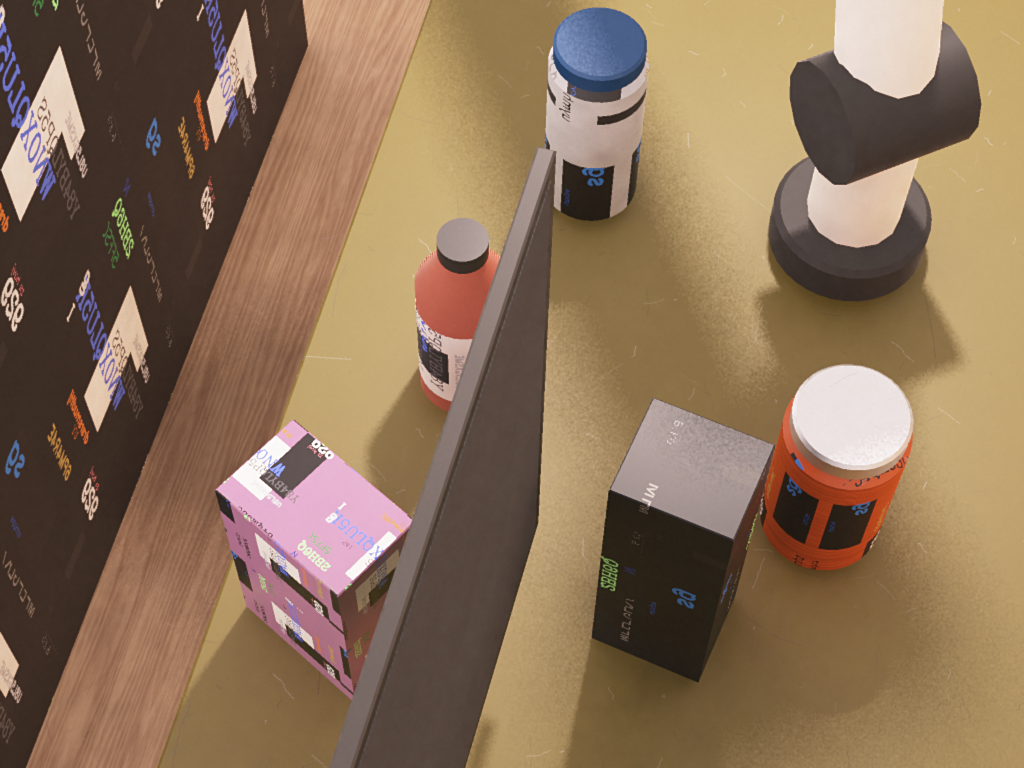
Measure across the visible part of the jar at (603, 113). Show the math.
Actual size ~ 6.1 cm
Endpoints: (546, 112), (643, 115)
Apparent size = sqrt((643 - 546)**2 + (115 - 112)**2) = 97 px
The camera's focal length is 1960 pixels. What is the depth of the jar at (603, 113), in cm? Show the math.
Distance from the camera = focal length * actual size / apparent size = 1960 * 6.1 / 97 = 123.3 cm
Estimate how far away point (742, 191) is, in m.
1.320
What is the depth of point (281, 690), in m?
1.140
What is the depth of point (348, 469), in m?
1.039
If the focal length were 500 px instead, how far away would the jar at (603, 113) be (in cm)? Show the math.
Distance from the camera = focal length * actual size / apparent size = 500 * 6.1 / 97 = 31.4 cm
